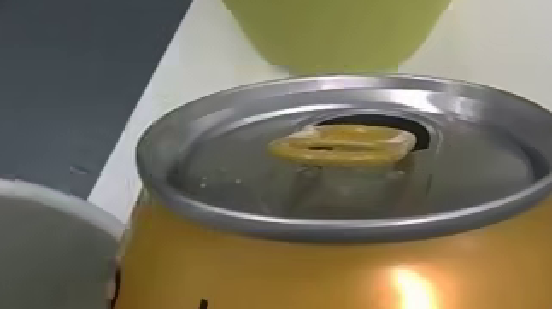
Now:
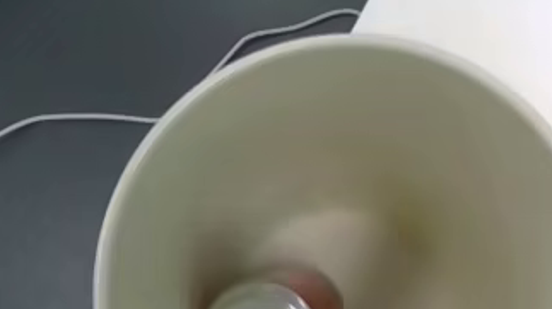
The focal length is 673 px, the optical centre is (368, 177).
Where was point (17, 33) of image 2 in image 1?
out of view
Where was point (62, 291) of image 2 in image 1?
[69, 127]
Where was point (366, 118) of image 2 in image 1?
out of view
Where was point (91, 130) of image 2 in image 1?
out of view
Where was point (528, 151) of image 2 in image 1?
out of view
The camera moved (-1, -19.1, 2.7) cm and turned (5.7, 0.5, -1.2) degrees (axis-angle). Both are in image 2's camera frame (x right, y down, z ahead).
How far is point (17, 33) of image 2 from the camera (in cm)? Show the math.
Same point in image 1: out of view, so can't triangulate
Depth ~ 140.3 cm
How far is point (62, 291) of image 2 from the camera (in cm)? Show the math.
Same point in image 1: (69, 127)
Lens distortion: small
Without the rotation = (69, 127) rotated by (-5.7, -0.5, 1.2) degrees = (63, 188)
Shift in y = 188 - 291 = -103 px
Pixels from centre = 188 - 177 = 11 px
Depth = (focal length * move down - pixels from centre * move ahead) / shift = (673 * (-19.1) - 11 * 2.7) / (-103) = (-12854.3 - 29.7) / (-103) = -12884 / (-103) = 125.1 cm
